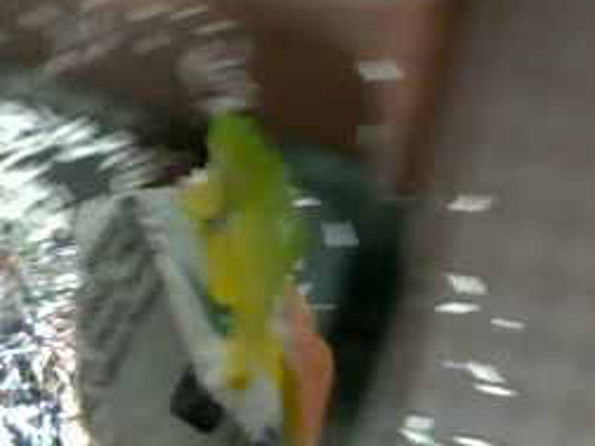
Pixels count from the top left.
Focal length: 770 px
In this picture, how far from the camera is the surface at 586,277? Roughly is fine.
22 centimeters.
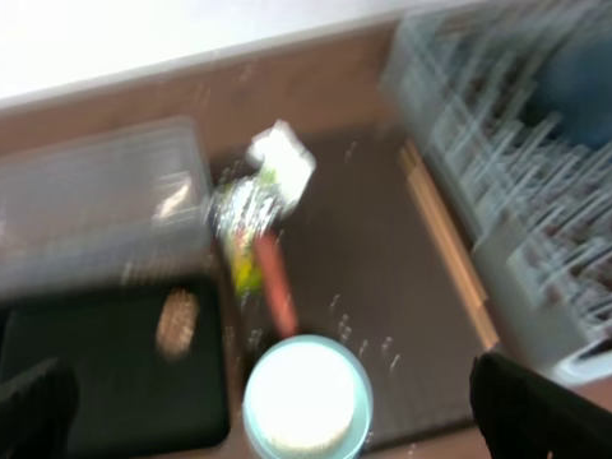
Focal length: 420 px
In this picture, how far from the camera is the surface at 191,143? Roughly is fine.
48 centimeters.
